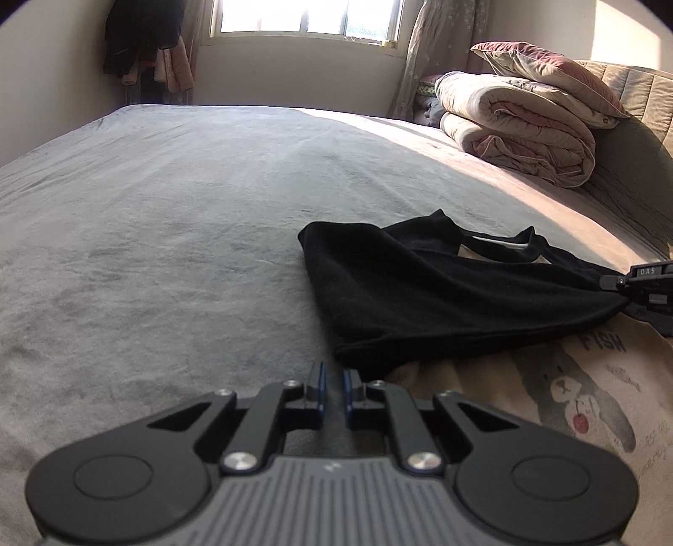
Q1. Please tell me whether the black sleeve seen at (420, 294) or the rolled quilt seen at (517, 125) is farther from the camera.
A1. the rolled quilt

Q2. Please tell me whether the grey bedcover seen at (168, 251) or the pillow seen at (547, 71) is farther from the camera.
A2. the pillow

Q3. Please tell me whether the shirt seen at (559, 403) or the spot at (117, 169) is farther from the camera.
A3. the spot at (117, 169)

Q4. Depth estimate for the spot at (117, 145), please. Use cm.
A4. 55.4 centimetres

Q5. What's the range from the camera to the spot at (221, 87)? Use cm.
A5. 185.9 centimetres

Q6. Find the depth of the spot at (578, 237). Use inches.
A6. 16.9 inches

